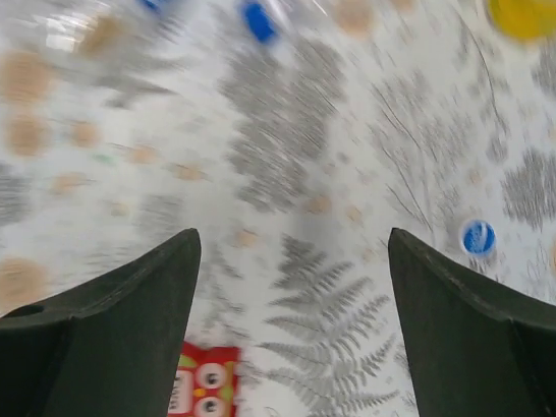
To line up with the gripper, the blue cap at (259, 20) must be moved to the right in this image.
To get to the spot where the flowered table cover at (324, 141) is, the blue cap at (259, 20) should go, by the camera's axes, 44 mm to the right, 74 mm down and 35 mm forward.
